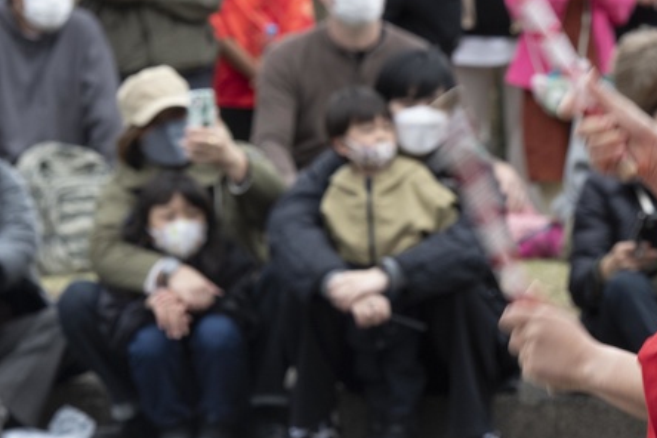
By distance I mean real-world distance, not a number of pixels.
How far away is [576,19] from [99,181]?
2696 mm

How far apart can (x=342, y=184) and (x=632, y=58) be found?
2.10 meters

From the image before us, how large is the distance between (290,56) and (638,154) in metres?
10.2

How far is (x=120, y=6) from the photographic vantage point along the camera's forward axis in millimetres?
19014

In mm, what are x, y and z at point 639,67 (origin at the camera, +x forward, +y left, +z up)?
(16462, -1139, 555)

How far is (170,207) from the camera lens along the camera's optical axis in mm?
15180

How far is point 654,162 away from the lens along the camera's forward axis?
6982 millimetres

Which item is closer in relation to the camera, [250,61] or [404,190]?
[404,190]

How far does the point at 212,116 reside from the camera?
50.9ft

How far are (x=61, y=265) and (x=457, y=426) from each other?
345 cm

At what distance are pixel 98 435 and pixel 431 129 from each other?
5.14 feet

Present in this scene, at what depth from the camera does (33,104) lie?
18.0 metres

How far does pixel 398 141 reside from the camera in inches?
594

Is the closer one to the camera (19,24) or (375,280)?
(375,280)

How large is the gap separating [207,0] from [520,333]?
496 inches

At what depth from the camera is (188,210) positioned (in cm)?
1522

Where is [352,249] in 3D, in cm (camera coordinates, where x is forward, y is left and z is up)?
(1473, -8, -10)

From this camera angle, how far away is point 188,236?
597 inches

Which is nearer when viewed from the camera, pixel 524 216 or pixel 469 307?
pixel 469 307

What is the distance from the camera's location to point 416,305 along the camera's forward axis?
48.2ft

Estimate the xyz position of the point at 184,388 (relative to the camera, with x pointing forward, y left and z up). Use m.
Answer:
(14.96, 0.48, -0.56)
